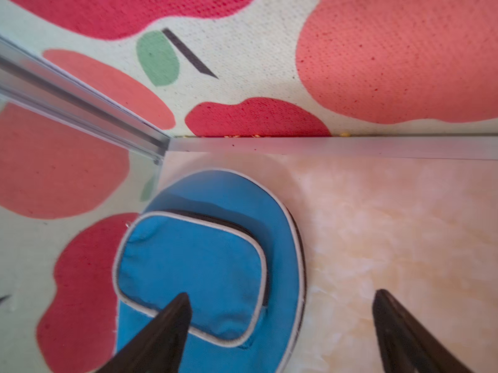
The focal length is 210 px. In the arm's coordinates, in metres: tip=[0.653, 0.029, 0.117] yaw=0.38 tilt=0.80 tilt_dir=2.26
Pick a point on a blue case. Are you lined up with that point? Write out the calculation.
Blue case: at (210, 258)
Where the gripper would land if lowered vertically: (313, 276)
Offset right in the picture ≈ -0.078 m
Offset up in the picture ≈ 0.014 m
Picture right, in the arm's axes = (cos(yaw), sin(yaw)) = (cos(0.38), sin(0.38)) = (0.929, 0.371)
Picture up, in the arm's axes = (-sin(yaw), cos(yaw)) = (-0.371, 0.929)
Move = offset right × picture right + offset up × picture up = -0.078 × (0.929, 0.371) + 0.014 × (-0.371, 0.929) = (-0.078, -0.016) m
Goal = tip + move = (0.653, 0.029) + (-0.078, -0.016) = (0.575, 0.013) m
Length of the move = √((-0.078)² + (-0.016)²) = 0.080 m
Lined up (within 0.02 m)? 0.080 ≥ 0.02, so no
